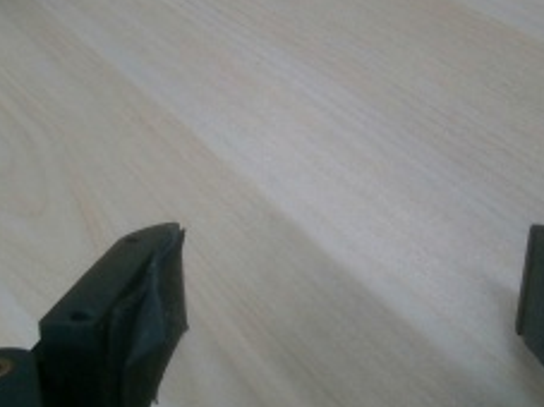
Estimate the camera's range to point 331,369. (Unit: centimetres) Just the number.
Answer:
12
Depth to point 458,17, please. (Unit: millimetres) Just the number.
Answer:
150
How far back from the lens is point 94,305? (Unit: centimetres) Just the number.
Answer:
7
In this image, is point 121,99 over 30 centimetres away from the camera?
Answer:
no
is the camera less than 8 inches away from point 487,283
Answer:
yes
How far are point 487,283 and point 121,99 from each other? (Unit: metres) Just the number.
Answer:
0.12
